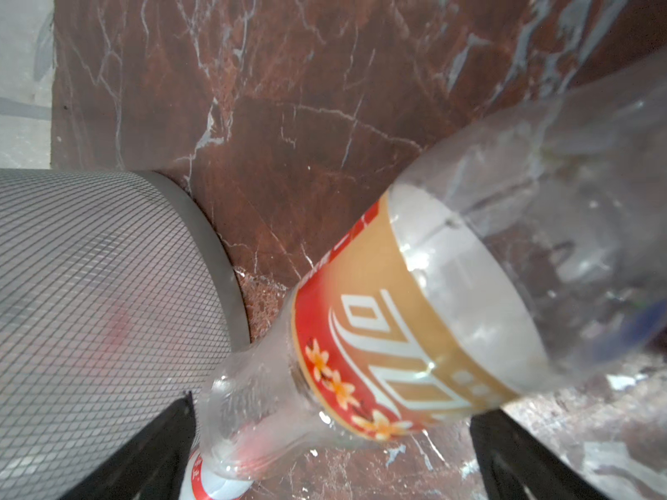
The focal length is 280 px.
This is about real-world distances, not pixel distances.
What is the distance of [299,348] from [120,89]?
25.3 cm

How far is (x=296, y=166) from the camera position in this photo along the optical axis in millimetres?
143

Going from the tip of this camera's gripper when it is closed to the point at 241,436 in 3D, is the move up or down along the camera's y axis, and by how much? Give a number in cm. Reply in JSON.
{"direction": "down", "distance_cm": 2.4}

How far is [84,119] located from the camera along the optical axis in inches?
10.61

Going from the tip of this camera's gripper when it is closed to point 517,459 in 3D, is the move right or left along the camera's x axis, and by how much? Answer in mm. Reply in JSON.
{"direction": "right", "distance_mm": 49}

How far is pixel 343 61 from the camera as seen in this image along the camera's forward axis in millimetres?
118

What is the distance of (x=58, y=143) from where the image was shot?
326mm

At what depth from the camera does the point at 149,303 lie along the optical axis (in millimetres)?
152

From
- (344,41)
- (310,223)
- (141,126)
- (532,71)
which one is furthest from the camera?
(141,126)

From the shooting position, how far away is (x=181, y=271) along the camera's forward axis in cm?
16.7

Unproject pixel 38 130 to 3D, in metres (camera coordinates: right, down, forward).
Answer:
(-0.364, -0.139, 0.342)

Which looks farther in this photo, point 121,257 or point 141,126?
point 141,126

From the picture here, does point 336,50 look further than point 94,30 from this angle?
No

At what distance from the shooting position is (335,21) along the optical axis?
11.5 centimetres

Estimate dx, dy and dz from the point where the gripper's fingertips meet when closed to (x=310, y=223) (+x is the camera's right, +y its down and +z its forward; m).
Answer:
(-0.009, -0.064, 0.053)

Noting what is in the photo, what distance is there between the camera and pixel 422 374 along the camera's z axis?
61mm

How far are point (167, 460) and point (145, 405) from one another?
0.295 ft

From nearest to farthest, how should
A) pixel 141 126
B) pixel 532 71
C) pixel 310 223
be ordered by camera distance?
pixel 532 71, pixel 310 223, pixel 141 126

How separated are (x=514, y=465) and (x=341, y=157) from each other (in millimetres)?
115

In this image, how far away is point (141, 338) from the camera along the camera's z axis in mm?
147

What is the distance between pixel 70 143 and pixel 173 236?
0.252m

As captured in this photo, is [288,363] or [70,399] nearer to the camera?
[288,363]

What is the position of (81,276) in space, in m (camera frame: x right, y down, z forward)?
(-0.122, 0.012, 0.135)

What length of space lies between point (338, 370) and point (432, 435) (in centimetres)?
9.5

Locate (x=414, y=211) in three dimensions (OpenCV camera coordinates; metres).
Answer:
(0.018, -0.008, 0.063)

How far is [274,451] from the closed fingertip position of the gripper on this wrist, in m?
0.039
